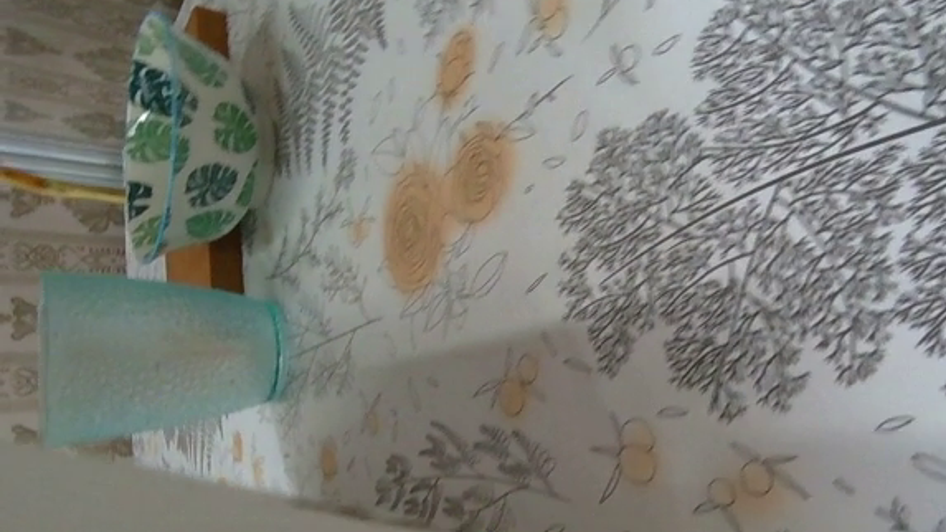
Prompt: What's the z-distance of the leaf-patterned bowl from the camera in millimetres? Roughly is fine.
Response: 285 mm.

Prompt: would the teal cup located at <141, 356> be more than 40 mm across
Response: Yes.

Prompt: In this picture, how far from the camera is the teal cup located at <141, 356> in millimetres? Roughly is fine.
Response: 270 mm.

